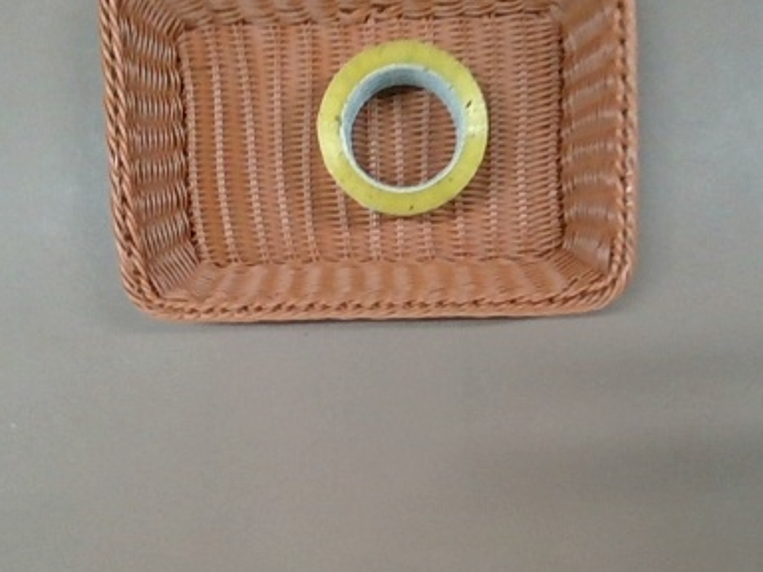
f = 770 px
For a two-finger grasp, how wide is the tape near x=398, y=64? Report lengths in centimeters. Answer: About 11.2 cm across.
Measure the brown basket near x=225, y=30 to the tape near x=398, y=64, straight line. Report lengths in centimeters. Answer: I get 13.9 cm.
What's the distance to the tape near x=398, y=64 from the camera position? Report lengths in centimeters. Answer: Somewhere near 49.9 cm.
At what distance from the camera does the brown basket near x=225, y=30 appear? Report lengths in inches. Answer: About 21.6 in from the camera.
